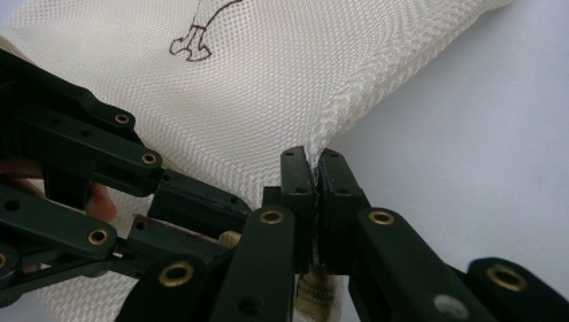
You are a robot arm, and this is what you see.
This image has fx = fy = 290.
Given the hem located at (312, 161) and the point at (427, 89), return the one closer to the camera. hem located at (312, 161)
